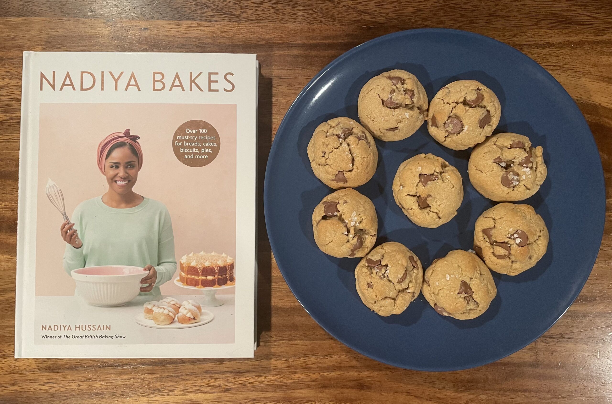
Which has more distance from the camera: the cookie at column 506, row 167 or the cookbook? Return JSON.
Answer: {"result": "cookbook"}
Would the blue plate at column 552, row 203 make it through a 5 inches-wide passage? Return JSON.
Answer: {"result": false}
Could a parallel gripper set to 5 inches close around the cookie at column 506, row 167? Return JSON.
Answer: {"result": true}
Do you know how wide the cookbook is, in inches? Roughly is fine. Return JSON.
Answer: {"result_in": 8}
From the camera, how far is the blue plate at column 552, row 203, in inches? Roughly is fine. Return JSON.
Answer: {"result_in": 14}
